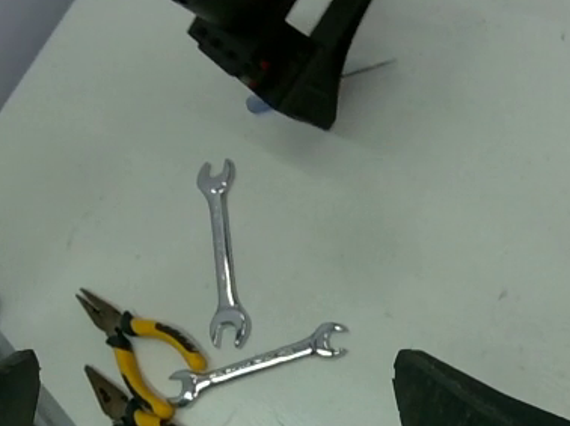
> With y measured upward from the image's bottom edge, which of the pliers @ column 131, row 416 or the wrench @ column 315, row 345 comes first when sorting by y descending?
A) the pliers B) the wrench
B
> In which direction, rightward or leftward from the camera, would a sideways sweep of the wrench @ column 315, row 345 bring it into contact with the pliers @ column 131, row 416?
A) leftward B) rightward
A
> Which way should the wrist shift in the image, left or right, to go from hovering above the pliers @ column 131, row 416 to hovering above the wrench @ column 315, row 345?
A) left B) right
B
